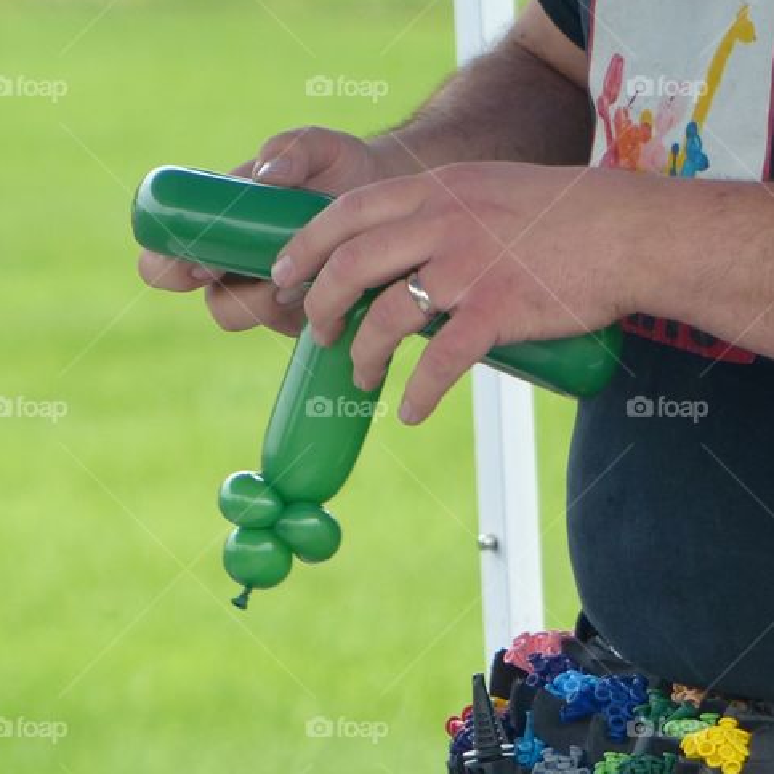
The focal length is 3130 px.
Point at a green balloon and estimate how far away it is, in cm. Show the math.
Pixel: (314, 369)
Edges: (161, 167), (362, 446)
Size in the image = sqrt((362 - 161)**2 + (446 - 167)**2) = 344 px
Actual size ~ 15.0 cm
Depth = focal length * actual size / size in the image = 3130 * 15.0 / 344 = 136.5 cm
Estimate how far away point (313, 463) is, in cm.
137.1
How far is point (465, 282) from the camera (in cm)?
126.5
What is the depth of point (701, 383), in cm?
146.0
